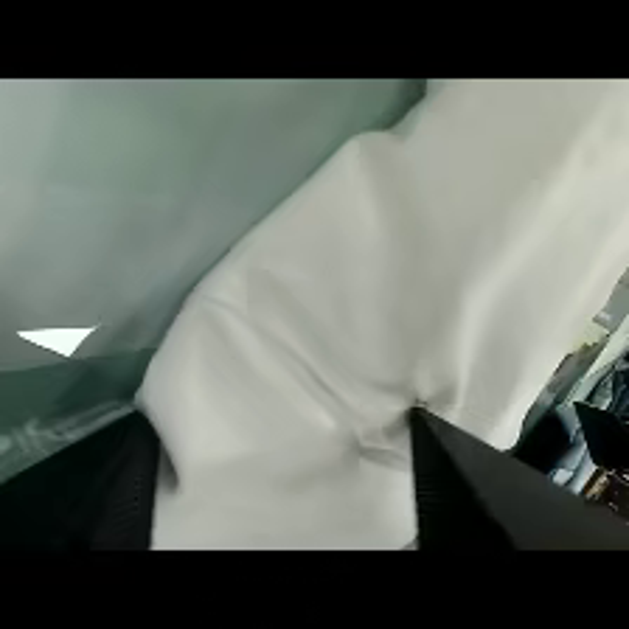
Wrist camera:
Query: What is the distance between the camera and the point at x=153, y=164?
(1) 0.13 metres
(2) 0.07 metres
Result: 1
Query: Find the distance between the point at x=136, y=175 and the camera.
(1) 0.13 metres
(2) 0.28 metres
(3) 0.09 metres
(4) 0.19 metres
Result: 1
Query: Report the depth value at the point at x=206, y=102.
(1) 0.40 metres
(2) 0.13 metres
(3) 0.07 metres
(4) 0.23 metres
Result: 2
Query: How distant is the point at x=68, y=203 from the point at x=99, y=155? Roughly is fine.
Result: 0.01 metres
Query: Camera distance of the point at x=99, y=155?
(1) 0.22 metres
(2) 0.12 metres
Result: 2
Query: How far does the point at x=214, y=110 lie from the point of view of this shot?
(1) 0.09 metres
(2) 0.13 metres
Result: 2
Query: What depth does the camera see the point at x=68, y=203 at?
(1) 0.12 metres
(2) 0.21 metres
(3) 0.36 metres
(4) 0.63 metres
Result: 1
